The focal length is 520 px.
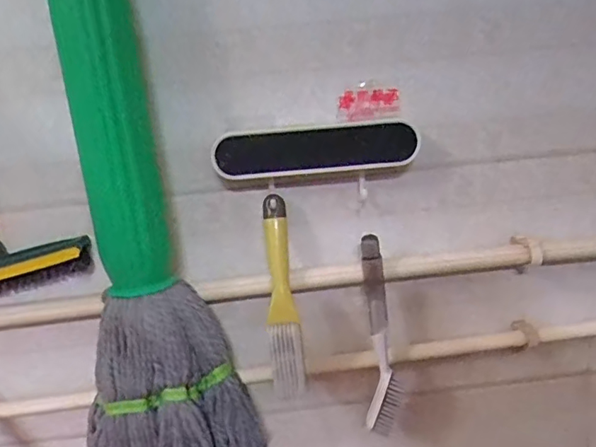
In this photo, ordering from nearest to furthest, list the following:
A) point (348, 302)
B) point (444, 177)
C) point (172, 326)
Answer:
1. point (172, 326)
2. point (444, 177)
3. point (348, 302)

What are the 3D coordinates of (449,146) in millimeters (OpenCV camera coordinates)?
(178, -90, 614)

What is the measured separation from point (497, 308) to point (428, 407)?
161 mm

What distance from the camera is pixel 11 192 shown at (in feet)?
1.950

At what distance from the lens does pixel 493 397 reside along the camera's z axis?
0.704m

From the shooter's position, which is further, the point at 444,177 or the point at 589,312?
the point at 589,312

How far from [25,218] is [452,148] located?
503mm

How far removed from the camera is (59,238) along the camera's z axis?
1.979ft

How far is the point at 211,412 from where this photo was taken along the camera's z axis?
0.575 metres

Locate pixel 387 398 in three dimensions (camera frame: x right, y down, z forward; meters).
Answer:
(0.108, 0.211, 0.629)

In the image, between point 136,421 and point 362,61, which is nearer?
point 136,421

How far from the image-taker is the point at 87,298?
1.997ft

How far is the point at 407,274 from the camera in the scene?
628 mm

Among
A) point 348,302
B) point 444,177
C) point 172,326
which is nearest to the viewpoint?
point 172,326

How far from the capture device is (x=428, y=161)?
641 mm

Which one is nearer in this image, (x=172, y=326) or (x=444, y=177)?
(x=172, y=326)

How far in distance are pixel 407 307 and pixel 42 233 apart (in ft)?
1.462

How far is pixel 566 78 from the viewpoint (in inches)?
23.43

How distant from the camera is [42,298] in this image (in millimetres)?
610

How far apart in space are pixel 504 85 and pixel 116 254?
0.478m

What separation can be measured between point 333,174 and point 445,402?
1.150 ft

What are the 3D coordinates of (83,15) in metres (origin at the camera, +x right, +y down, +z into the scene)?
(-0.194, -0.188, 0.471)

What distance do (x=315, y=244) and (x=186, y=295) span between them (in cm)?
16.5
